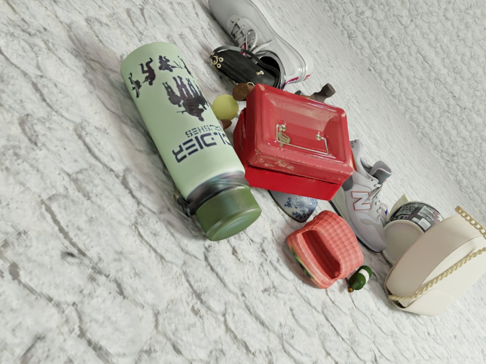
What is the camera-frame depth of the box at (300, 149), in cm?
68.0
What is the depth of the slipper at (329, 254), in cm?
72.4
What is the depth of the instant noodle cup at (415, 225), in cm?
98.1
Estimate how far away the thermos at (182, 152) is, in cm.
52.4
